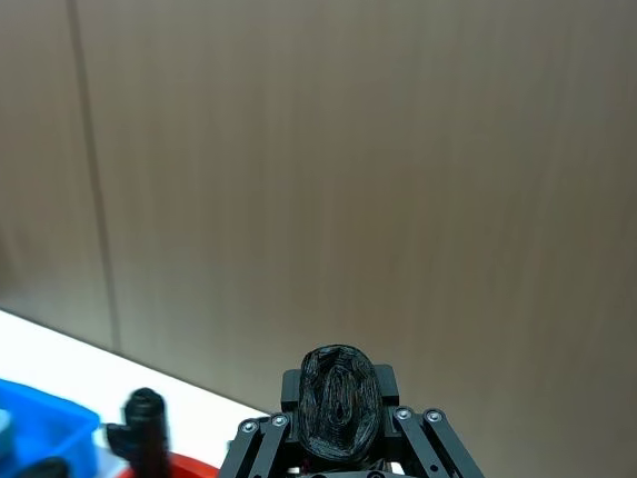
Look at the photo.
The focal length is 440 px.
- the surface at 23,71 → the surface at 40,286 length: 35 cm.
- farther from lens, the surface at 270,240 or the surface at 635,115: The surface at 270,240.
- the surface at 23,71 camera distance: 61 cm.
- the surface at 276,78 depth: 45 cm.
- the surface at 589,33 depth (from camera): 33 cm.
